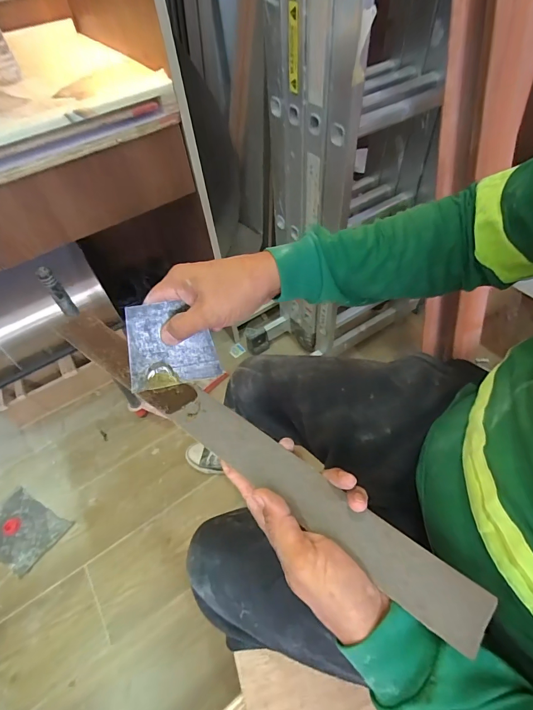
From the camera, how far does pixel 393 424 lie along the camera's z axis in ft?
1.624

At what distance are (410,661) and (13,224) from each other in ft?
2.750

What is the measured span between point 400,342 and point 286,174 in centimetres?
73.7

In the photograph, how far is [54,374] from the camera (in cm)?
111.8

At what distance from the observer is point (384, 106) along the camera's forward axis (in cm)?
65.3

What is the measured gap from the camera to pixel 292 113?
0.681 m

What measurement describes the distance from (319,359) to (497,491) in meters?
0.311

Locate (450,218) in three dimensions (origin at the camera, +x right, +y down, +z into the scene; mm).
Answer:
(192, -143, 369)

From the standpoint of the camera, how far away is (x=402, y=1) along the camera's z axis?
0.806m

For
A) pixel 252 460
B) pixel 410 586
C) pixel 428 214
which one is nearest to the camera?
pixel 410 586

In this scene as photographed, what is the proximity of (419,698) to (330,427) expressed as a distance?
0.987 feet

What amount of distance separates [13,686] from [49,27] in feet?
4.567

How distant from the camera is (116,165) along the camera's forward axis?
690mm

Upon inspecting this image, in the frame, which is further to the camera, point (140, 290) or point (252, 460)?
point (140, 290)

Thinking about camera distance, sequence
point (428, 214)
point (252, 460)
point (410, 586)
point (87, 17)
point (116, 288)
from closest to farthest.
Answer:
point (410, 586)
point (252, 460)
point (428, 214)
point (87, 17)
point (116, 288)

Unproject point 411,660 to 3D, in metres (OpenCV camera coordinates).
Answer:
(0.105, 0.221, 0.255)

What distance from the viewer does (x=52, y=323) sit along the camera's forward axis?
1.078 metres

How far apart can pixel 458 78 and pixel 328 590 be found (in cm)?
76.7

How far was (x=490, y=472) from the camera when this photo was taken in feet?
1.004

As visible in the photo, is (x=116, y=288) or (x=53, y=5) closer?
(x=53, y=5)

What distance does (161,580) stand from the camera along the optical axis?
864mm

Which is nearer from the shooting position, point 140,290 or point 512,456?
point 512,456

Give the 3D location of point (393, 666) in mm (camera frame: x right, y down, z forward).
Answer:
(92, 225, 256)
